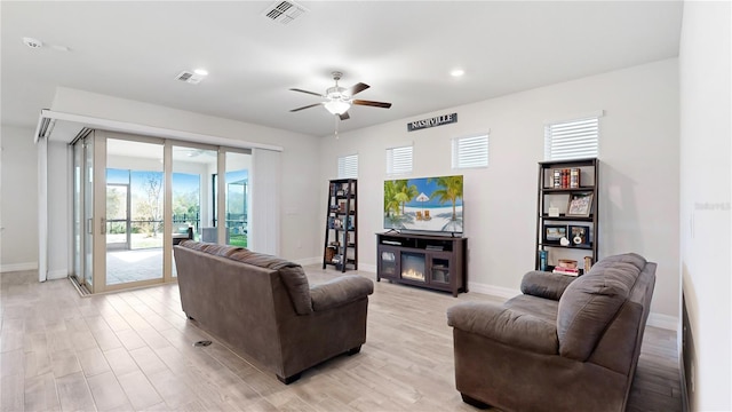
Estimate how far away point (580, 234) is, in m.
4.023
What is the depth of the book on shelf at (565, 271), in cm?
397.9
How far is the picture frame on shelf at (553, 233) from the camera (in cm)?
421.9
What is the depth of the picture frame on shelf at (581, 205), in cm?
400.8
